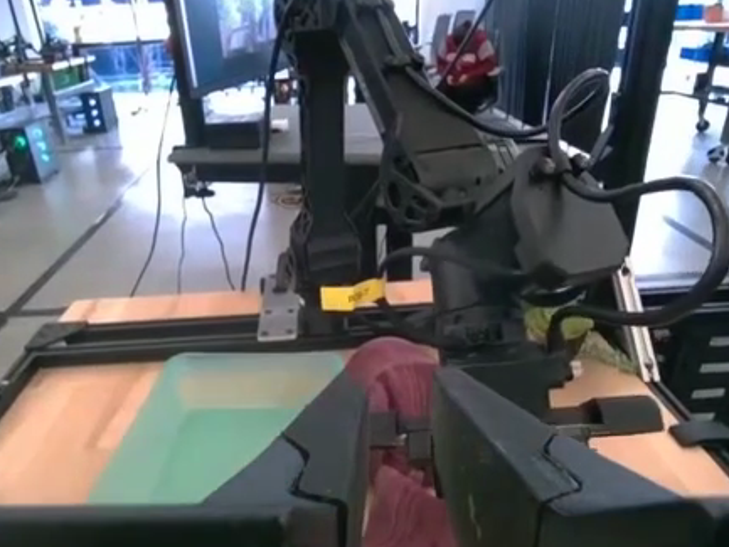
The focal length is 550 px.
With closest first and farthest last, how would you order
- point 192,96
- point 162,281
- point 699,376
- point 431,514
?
point 431,514 < point 699,376 < point 192,96 < point 162,281

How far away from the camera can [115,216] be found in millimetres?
3734

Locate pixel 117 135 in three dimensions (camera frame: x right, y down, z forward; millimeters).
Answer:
(-2435, -1355, 5272)

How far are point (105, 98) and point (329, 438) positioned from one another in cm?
569.8

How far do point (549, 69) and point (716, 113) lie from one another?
1.897m

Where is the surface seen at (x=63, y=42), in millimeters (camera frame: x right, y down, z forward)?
(-2569, -1964, 4550)

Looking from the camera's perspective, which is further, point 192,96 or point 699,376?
point 192,96

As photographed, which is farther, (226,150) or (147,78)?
(147,78)

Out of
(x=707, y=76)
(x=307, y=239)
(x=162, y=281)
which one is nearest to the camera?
(x=307, y=239)

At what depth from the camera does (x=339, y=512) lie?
5.9 cm

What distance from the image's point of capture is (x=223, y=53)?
3.548 feet

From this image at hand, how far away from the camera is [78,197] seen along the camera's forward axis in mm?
4120

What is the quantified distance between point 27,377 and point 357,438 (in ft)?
2.304

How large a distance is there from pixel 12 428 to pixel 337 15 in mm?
531

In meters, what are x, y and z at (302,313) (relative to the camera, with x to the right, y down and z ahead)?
(-0.084, 0.054, 0.722)

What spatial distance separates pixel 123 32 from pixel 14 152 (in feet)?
4.517

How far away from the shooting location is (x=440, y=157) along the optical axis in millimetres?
373

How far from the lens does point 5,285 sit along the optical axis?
277.8cm

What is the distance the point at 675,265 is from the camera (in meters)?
2.851

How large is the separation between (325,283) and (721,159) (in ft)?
15.024

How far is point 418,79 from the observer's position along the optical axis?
1.334 ft

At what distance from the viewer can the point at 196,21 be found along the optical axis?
98.9 cm

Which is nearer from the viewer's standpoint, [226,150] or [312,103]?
[312,103]
